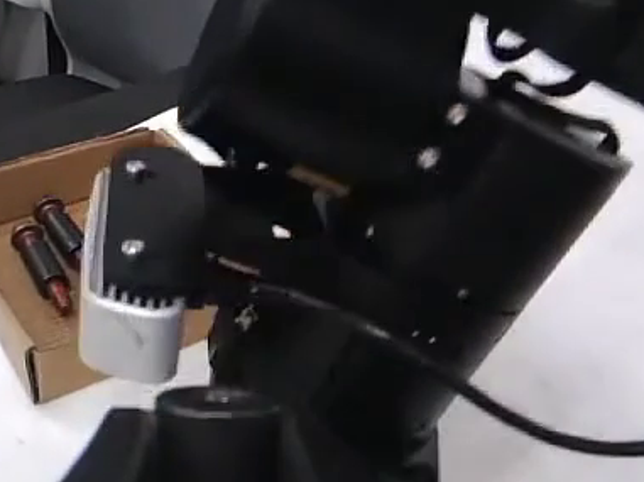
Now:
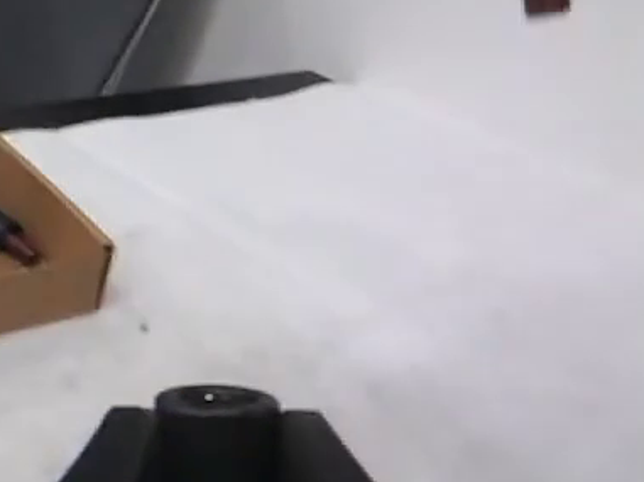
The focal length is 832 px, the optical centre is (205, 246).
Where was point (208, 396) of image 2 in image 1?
on the gripper
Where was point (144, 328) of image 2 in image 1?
hidden
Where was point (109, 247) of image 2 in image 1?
hidden
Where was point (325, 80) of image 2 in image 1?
hidden
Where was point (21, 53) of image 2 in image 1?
out of view
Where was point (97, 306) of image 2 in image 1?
hidden
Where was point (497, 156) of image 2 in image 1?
out of view
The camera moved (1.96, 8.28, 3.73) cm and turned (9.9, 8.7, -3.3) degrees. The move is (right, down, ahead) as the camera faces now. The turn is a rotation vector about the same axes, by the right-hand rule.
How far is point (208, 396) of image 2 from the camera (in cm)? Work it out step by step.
Match in image 1: it moves with the camera, so can't triangulate
Depth ≈ 11.6 cm
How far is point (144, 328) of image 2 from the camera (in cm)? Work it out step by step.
Match in image 1: hidden, so can't triangulate
Depth ≈ 40.4 cm
